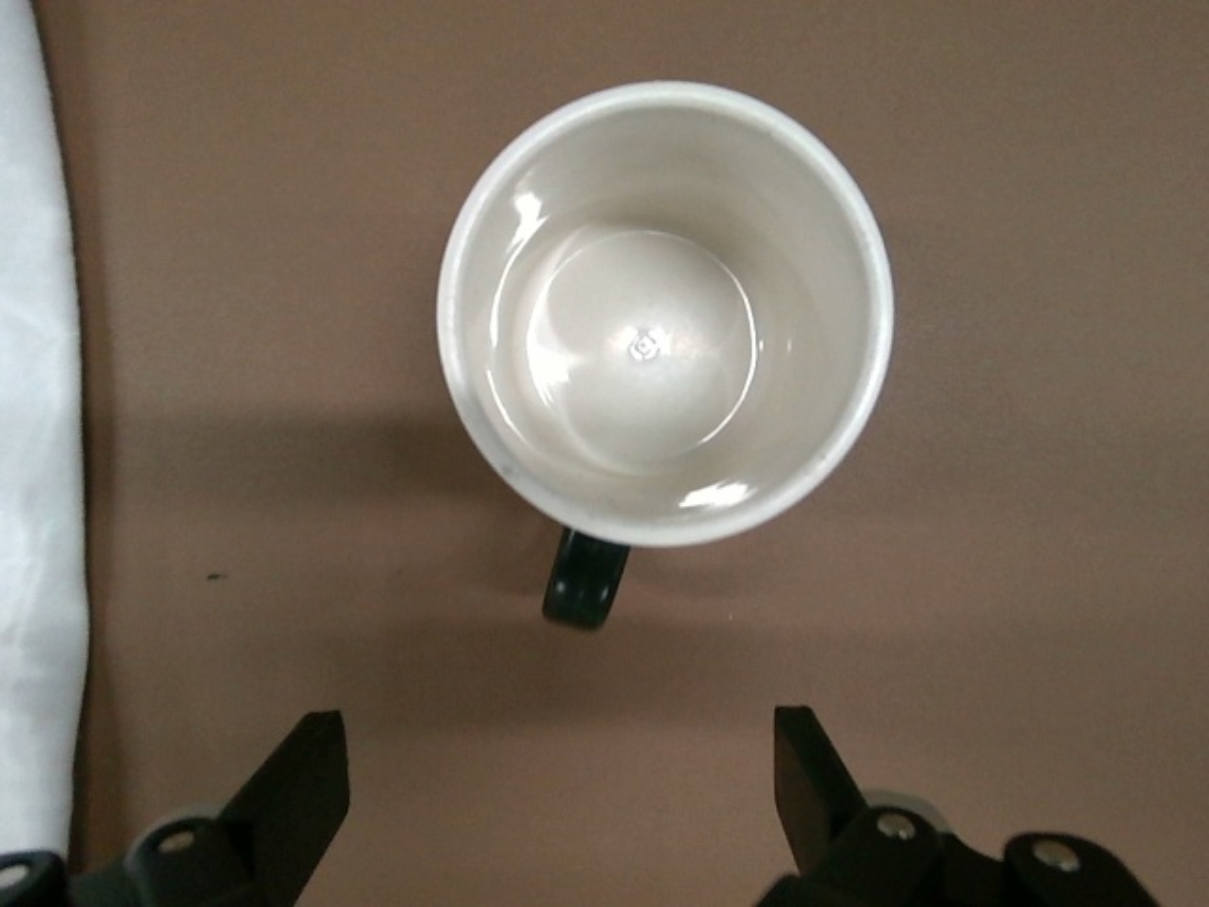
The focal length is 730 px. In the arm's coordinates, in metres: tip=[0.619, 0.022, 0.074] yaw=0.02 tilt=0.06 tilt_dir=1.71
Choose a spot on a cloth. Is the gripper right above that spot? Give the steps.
Cloth: pixel (44, 605)
Spot straight below the gripper: (575, 625)
Offset right in the image ~ -0.170 m
Offset up in the image ~ 0.010 m
Image right, in the arm's axes = (cos(yaw), sin(yaw)) = (cos(0.02), sin(0.02)) = (1.000, 0.020)
Image up, in the arm's axes = (-sin(yaw), cos(yaw)) = (-0.020, 1.000)
Move = offset right * image right + offset up * image up = -0.170 * (1.000, 0.020) + 0.010 * (-0.020, 1.000) = (-0.170, 0.007) m
New position = tip + move = (0.619, 0.022) + (-0.170, 0.007) = (0.449, 0.029) m
Distance to move = sqrt((-0.170)**2 + 0.007**2) = 0.170 m
Lined up (within 0.02 m)? 0.170 >= 0.02, so no
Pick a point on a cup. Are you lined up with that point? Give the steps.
Cup: pixel (665, 297)
Spot straight below the gripper: (575, 625)
Offset right in the image ~ 0.030 m
Offset up in the image ~ 0.105 m
Image right, in the arm's axes = (cos(yaw), sin(yaw)) = (cos(0.02), sin(0.02)) = (1.000, 0.020)
Image up, in the arm's axes = (-sin(yaw), cos(yaw)) = (-0.020, 1.000)
Move = offset right * image right + offset up * image up = 0.030 * (1.000, 0.020) + 0.105 * (-0.020, 1.000) = (0.028, 0.106) m
New position = tip + move = (0.619, 0.022) + (0.028, 0.106) = (0.647, 0.128) m
Distance to move = sqrt(0.028**2 + 0.106**2) = 0.110 m
Lined up (within 0.02 m)? 0.110 >= 0.02, so no
